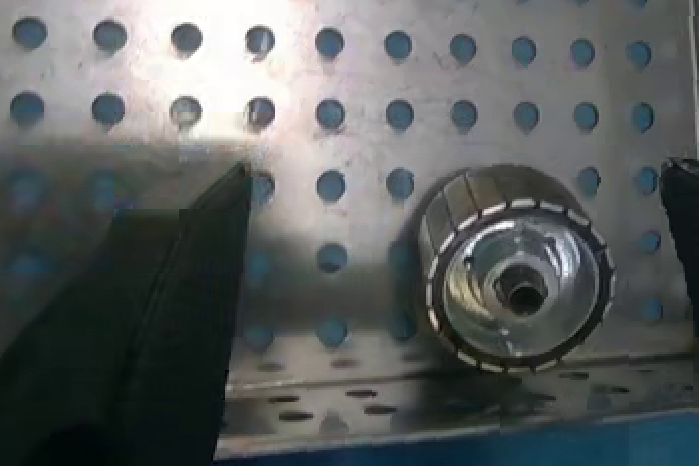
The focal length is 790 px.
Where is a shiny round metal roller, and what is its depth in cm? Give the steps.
Pixel: (517, 268)
Endpoints: (507, 164), (526, 368)
Size in the image = sqrt((526 - 507)**2 + (368 - 164)**2) = 205 px
True size ~ 4.2 cm
Distance = focal length * true size / size in the image = 790 * 4.2 / 205 = 16.2 cm
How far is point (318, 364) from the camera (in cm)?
16.3
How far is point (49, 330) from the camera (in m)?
0.068
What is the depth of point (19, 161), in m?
0.152
